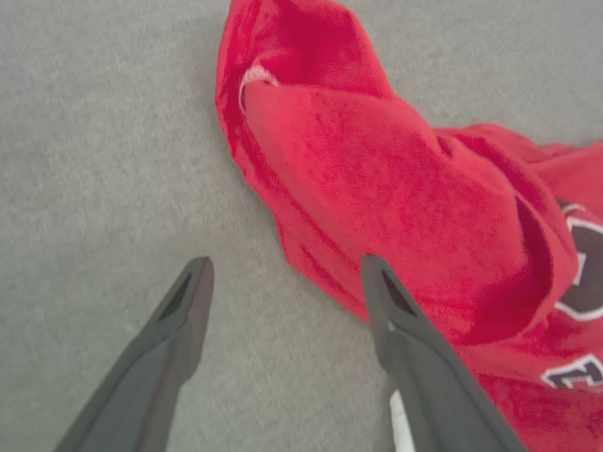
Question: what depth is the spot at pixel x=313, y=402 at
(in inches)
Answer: 7.0 inches

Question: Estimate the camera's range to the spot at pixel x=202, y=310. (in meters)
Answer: 0.089 meters

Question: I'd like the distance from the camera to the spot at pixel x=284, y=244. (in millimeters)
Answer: 186 millimeters

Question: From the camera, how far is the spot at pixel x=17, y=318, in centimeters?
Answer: 15.1 centimeters

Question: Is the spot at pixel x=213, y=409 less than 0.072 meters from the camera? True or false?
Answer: false

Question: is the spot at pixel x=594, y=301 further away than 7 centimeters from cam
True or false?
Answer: true

